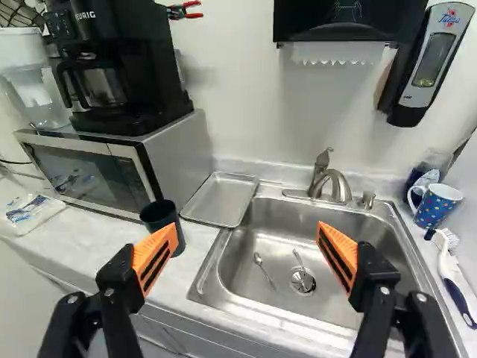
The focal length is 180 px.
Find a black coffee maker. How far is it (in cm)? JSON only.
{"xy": [116, 71], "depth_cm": 49.8}
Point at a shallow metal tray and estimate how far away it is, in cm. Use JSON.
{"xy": [219, 204], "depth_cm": 72.7}
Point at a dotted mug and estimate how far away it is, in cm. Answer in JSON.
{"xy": [441, 199], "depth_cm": 52.8}
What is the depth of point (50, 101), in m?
0.549
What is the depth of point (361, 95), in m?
0.601
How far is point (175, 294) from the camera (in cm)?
46.2
